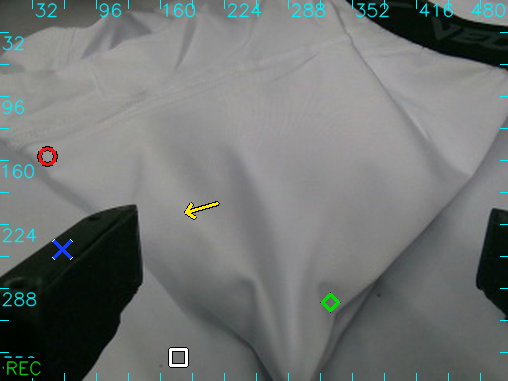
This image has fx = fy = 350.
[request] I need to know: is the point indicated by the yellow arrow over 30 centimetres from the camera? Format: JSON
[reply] {"value": false}
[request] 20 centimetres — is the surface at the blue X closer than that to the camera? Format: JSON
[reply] {"value": true}
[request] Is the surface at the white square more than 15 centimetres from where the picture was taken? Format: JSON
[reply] {"value": false}
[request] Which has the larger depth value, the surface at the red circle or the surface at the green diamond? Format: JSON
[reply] {"value": "surface at the red circle"}
